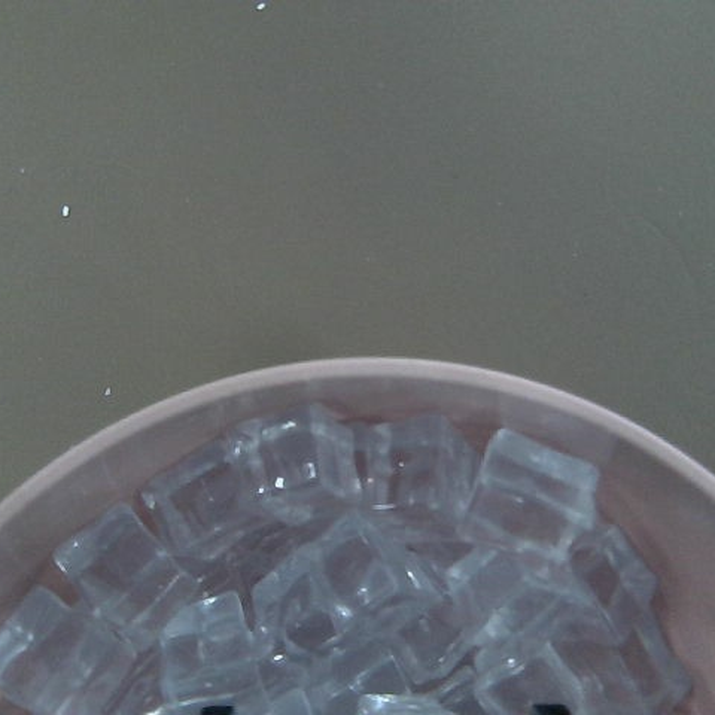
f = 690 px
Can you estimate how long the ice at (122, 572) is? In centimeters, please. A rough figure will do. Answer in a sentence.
The actual length of the ice at (122, 572) is close to 3 cm.
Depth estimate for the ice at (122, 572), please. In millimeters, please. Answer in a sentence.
The estimated depth of the ice at (122, 572) from the camera is 159 mm.
